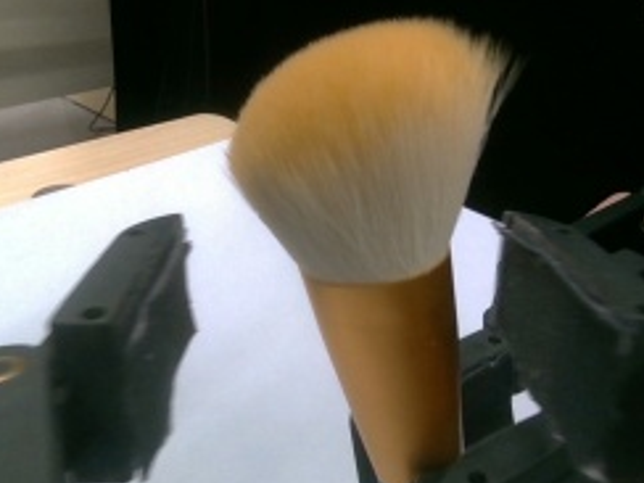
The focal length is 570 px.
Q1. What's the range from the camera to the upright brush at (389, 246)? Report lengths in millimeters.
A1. 75 mm.

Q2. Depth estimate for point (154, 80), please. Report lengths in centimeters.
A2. 137.5 cm.

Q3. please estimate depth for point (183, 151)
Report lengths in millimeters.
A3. 555 mm.

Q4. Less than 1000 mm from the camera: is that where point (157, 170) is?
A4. Yep.

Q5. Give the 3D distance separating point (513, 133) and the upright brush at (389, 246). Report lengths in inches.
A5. 42.0 in.

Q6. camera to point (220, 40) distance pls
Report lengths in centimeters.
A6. 137.3 cm.

